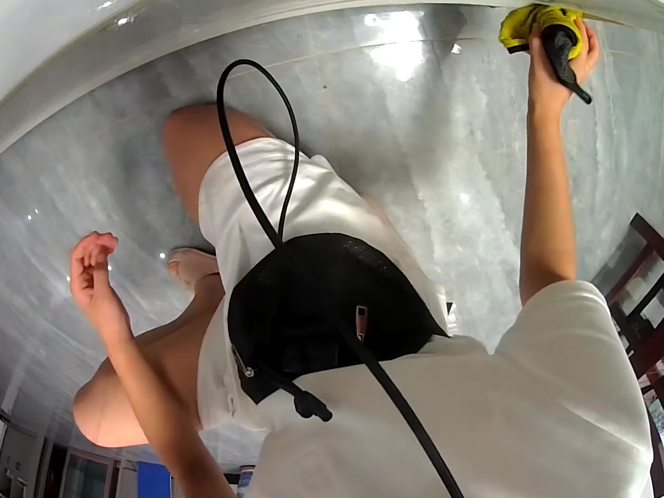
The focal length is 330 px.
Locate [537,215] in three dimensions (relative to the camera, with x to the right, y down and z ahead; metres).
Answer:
(0.232, -0.037, 0.317)

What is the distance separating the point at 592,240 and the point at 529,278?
0.681 m

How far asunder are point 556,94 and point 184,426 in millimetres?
595

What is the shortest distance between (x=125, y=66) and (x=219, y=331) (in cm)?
38.8

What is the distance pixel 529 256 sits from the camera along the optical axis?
0.328 m

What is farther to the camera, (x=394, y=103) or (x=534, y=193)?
(x=394, y=103)

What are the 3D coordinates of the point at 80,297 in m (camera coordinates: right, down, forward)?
(-0.271, 0.052, 0.271)

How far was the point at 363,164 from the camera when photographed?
59.6 centimetres

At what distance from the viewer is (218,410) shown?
0.390 metres

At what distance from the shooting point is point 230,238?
1.240 feet

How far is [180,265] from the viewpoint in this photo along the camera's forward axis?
682 millimetres

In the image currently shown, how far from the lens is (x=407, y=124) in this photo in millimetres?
548

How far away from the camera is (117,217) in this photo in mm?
622

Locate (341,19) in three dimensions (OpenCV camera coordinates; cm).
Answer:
(0.9, -37.0, 43.3)

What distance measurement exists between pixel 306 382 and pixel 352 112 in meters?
0.444

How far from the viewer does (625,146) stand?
55.8cm

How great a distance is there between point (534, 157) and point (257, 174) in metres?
0.327

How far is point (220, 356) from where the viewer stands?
16.16 inches

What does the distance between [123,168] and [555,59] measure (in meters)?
0.740
